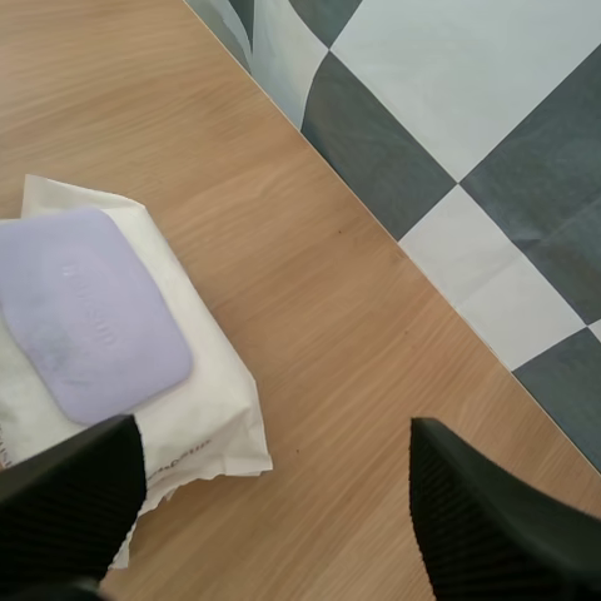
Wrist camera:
If you measured the pale purple lid with a tape, what would you get along its longest side?
Answer: 11.1 centimetres
need width of the pale purple lid
Answer: 7.2 centimetres
Tell me the distance from the camera to the pale purple lid.
Answer: 24.2 centimetres
